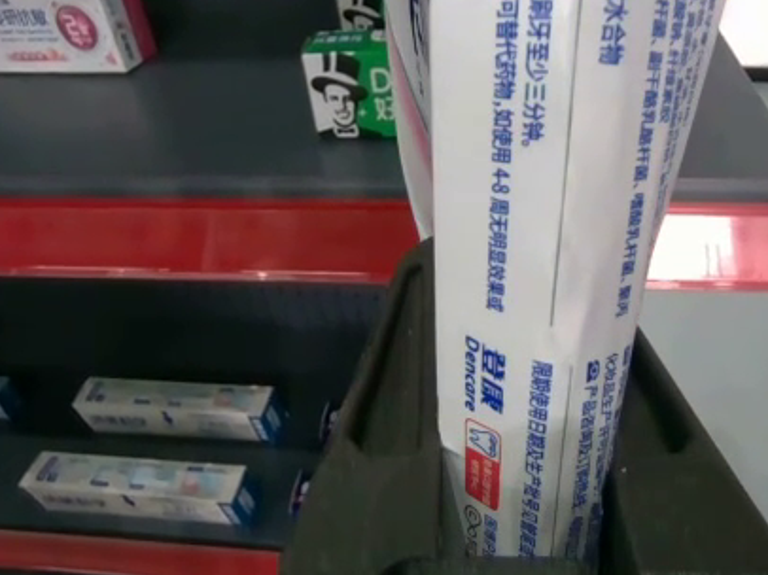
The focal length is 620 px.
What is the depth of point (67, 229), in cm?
32.4
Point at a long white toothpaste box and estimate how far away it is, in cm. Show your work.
Position in the image: (137, 487)
Edge pixels: (22, 479), (255, 497)
Size in pixels = sqrt((255 - 22)^2 + (497 - 479)^2) = 234 px
Actual size: about 23.9 cm
Depth = focal length * actual size / size in pixels = 620 * 23.9 / 234 = 63.3 cm
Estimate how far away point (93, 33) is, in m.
0.41
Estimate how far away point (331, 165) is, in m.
0.32
